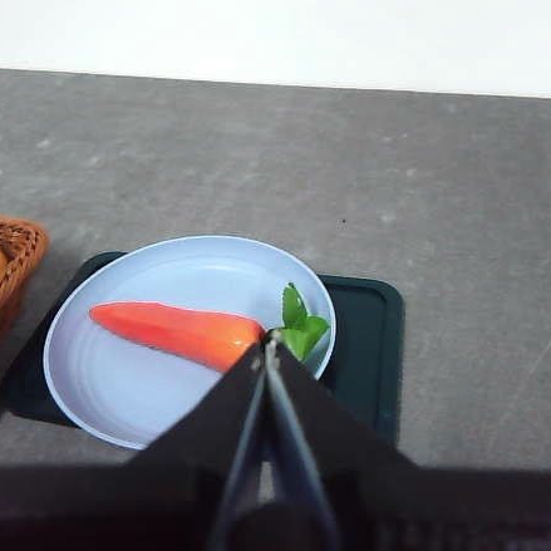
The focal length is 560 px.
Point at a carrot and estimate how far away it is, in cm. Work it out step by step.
Pixel: (210, 338)
Endpoints: (171, 352), (179, 308)
Apparent size = √((179 − 171)² + (352 − 308)²) = 45 px
True size ≈ 3.1 cm
Depth = focal length × true size ÷ apparent size = 560 × 3.1 ÷ 45 = 38.6 cm
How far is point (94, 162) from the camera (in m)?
0.64
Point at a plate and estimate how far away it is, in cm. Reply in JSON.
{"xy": [121, 388], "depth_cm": 38.4}
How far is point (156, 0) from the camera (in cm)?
74.2
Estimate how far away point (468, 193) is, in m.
0.55
